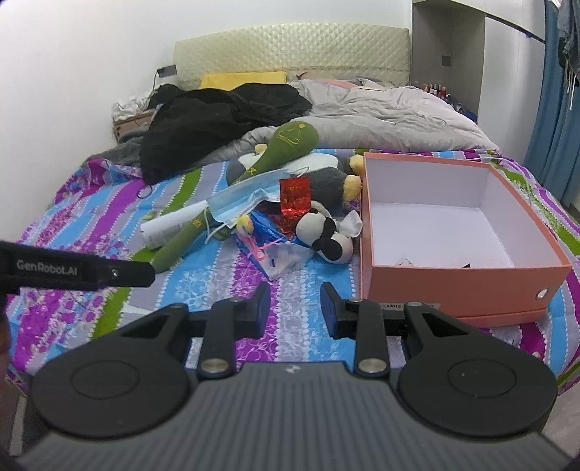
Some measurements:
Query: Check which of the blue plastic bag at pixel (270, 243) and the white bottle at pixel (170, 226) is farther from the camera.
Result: the white bottle
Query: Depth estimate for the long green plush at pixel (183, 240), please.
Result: 46.7 cm
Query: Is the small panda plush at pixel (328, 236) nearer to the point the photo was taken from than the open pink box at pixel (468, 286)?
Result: nope
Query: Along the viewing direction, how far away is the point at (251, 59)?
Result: 171.6 cm
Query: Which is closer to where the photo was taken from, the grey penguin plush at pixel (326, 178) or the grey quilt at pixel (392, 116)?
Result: the grey penguin plush
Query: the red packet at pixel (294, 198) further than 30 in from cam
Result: nope
